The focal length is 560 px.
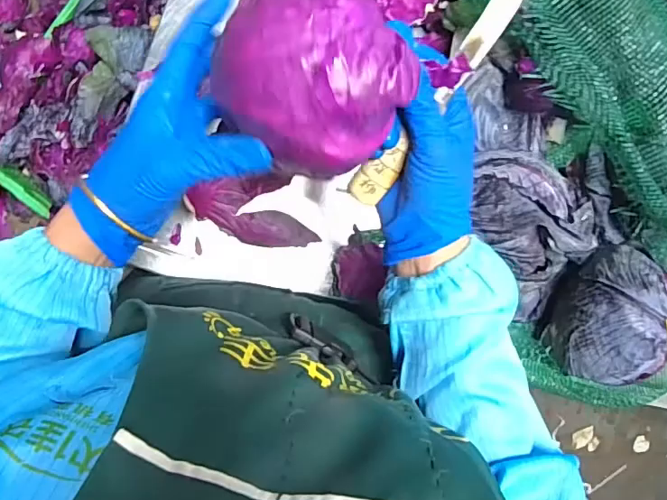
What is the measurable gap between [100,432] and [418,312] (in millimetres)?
216

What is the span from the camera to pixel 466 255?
353 millimetres

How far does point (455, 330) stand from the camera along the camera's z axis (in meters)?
0.35

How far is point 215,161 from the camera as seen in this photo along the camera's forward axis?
287 mm

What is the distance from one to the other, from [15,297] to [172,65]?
16.9cm

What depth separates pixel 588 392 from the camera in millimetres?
535

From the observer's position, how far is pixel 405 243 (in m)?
0.36

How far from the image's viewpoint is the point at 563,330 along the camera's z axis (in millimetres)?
538

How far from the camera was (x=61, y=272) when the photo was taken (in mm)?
297

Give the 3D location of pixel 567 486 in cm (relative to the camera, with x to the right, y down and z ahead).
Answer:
(16.5, 16.1, 33.1)

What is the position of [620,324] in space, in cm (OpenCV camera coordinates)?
(28.8, 7.7, 49.6)

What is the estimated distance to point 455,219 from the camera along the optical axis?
34.4cm

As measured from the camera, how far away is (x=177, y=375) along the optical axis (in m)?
0.24

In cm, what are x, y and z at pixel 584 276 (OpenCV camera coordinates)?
(27.0, 3.0, 54.9)
